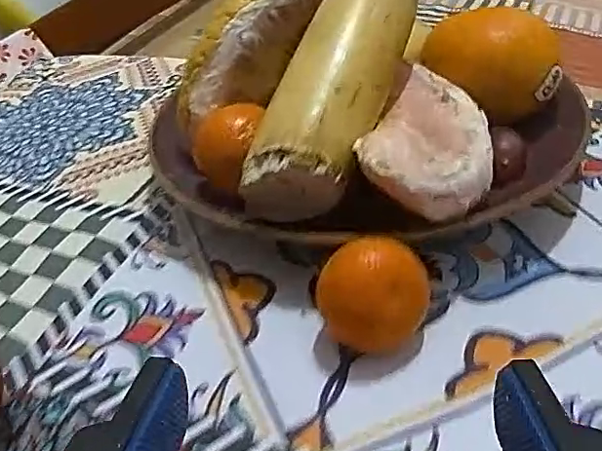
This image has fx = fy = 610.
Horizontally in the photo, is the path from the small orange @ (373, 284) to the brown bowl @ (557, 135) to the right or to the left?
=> Right
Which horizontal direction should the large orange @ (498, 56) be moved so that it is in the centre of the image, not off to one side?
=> Left
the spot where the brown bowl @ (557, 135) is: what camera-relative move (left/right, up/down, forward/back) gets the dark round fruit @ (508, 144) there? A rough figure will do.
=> 3 cm right, then 1 cm up, then 2 cm forward
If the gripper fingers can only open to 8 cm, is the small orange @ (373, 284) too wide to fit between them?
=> Nope
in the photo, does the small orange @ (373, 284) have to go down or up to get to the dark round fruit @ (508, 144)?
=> Up
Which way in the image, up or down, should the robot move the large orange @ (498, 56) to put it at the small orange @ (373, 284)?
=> Down
